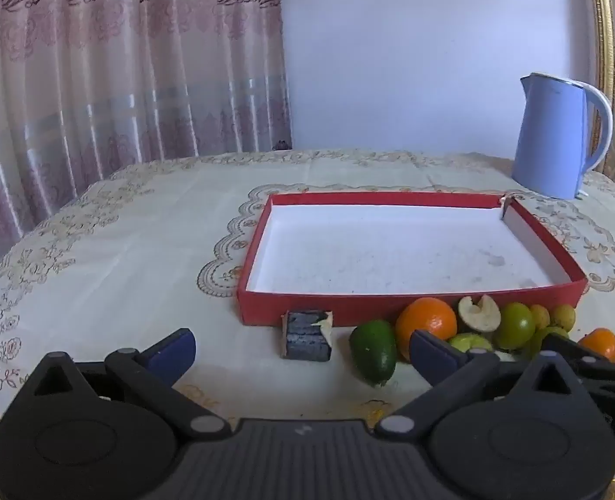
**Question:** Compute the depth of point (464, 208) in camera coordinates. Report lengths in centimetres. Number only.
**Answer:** 37.9

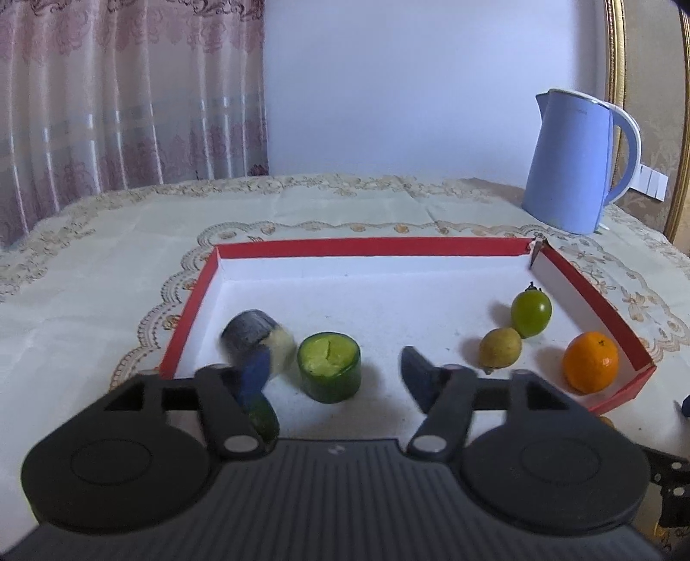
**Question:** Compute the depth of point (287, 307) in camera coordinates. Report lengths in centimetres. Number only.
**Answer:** 23.9

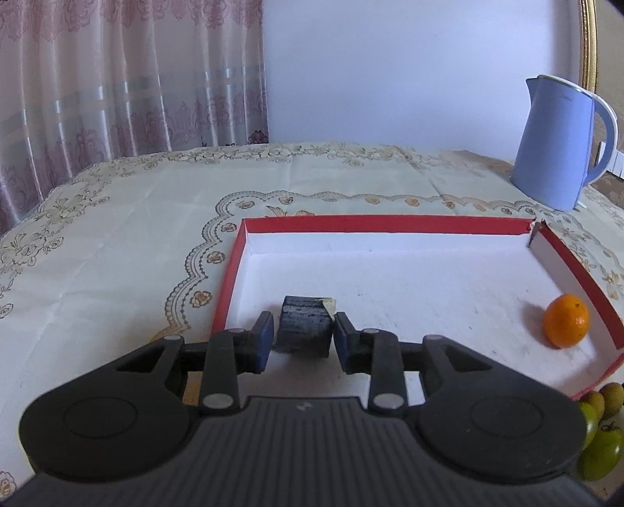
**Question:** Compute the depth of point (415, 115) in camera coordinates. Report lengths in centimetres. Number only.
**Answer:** 94.4

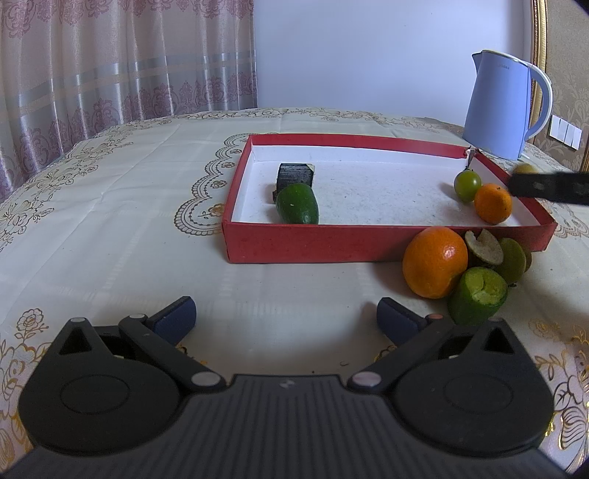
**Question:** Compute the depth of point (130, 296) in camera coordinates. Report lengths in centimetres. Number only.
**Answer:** 15.6

